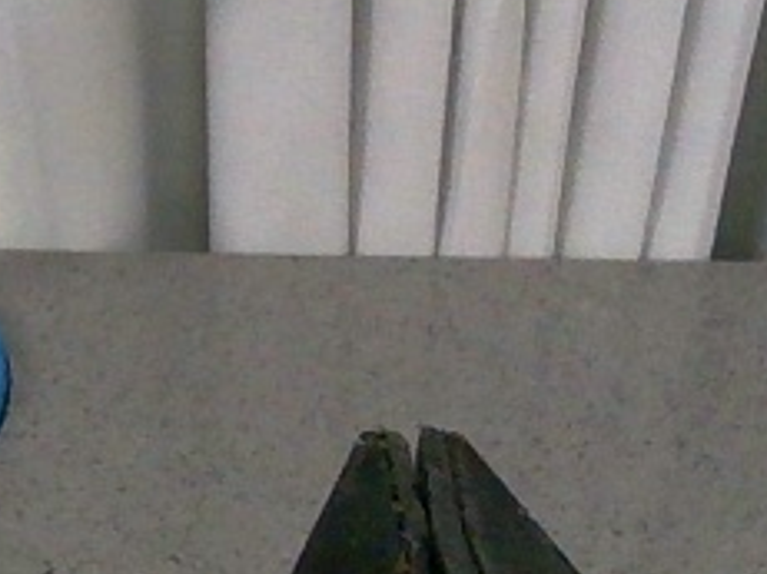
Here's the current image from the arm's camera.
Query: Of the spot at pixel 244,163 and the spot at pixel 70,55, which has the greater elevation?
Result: The spot at pixel 70,55.
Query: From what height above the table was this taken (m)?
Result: Around 0.318 m.
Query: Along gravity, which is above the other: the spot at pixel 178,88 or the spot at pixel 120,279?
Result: The spot at pixel 178,88.
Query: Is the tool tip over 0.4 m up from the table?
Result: No.
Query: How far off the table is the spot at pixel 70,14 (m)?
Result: Around 0.110 m.
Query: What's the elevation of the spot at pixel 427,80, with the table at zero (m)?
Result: Around 0.086 m.
